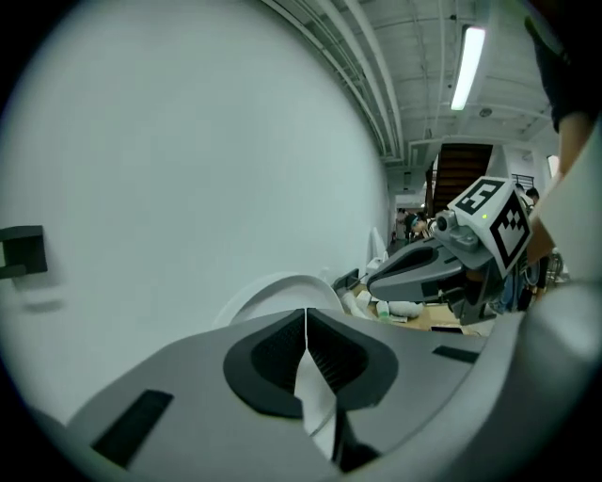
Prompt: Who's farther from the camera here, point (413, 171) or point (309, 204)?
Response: point (413, 171)

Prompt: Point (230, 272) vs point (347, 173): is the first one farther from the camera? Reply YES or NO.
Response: NO.

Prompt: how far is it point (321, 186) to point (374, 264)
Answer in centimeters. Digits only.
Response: 82.0

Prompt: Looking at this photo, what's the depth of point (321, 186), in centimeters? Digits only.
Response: 77.6

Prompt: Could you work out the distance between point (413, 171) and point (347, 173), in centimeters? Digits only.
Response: 404.5

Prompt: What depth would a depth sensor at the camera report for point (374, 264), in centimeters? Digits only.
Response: 115.5

